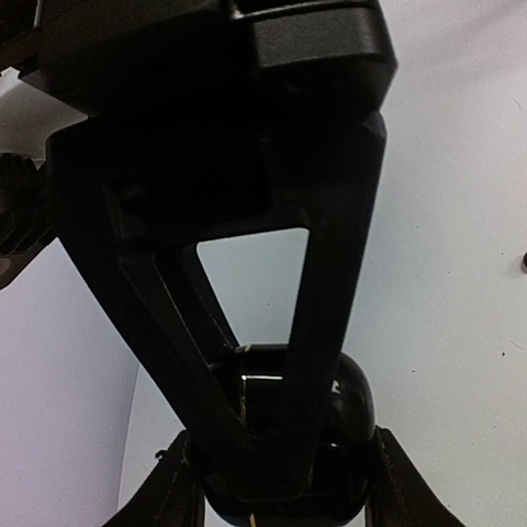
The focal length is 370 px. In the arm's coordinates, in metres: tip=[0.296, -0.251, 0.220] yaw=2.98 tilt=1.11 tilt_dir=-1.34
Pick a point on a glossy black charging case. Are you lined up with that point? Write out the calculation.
Glossy black charging case: at (355, 397)
Spot straight below the gripper: (286, 449)
Error right in the image ≈ 0.021 m
Error up in the image ≈ 0.013 m
Image right, in the arm's axes = (cos(yaw), sin(yaw)) = (cos(2.98), sin(2.98)) = (-0.987, 0.161)
Image up, in the arm's axes = (-sin(yaw), cos(yaw)) = (-0.161, -0.987)
Move = error right · image right + error up · image up = 0.021 · (-0.987, 0.161) + 0.013 · (-0.161, -0.987) = (-0.023, -0.009) m
Goal = tip + move = (0.296, -0.251) + (-0.023, -0.009) = (0.273, -0.260) m
Distance to move = √((-0.023)² + (-0.009)²) = 0.025 m
Lined up (within 0.02 m)? 0.025 ≥ 0.02, so no
